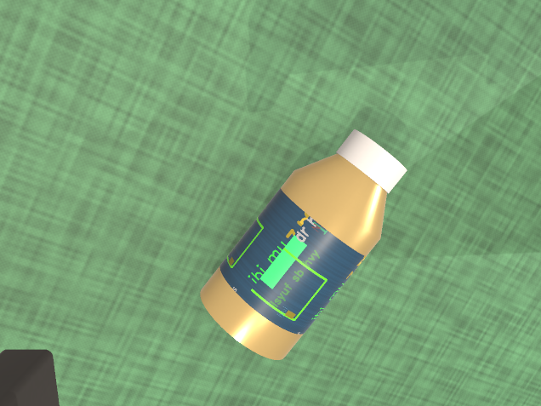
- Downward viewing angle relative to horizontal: 67°
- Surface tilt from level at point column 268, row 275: 37°
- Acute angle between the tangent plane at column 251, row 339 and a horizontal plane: 11°
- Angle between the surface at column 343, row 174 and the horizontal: 54°
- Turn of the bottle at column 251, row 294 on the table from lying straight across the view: 51°
